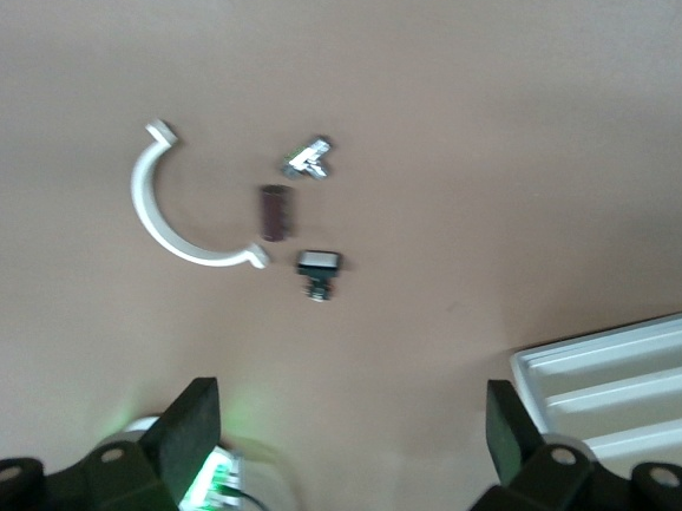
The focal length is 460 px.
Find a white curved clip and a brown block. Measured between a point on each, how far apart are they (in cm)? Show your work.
White curved clip: at (157, 225), depth ≈ 54.1 cm
Brown block: at (275, 213), depth ≈ 52.2 cm
Offset in the image plane ≈ 14.6 cm
Depth offset = 54.1 - 52.2 = 1.9 cm
Total distance = √(offset in the image plane² + depth offset²) = √(14.6² + 1.9²) = 14.7 cm
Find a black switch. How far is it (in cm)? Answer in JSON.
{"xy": [320, 269], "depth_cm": 54.2}
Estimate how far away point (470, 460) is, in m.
0.703
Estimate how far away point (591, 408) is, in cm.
53.2
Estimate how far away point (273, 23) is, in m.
0.462
